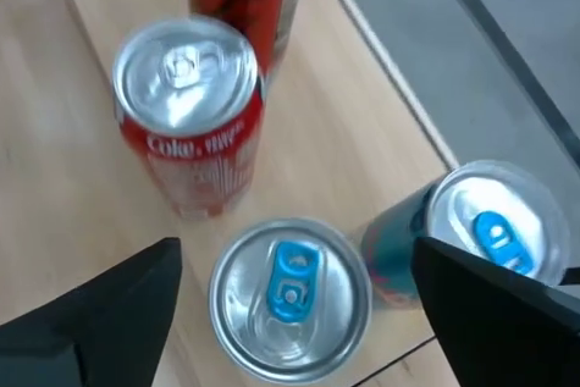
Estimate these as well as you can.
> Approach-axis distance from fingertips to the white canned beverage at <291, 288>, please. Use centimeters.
Looks like 1.1 centimeters.
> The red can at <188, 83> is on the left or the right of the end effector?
I'd say left.
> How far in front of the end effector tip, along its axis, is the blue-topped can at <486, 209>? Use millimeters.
35 millimeters more.
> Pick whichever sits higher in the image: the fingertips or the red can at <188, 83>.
In the image, the red can at <188, 83> appears higher than the fingertips.
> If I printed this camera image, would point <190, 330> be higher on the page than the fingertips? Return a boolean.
False.
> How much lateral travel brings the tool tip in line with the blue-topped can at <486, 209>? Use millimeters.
About 68 millimeters to the right.
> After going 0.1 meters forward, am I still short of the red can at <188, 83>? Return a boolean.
False
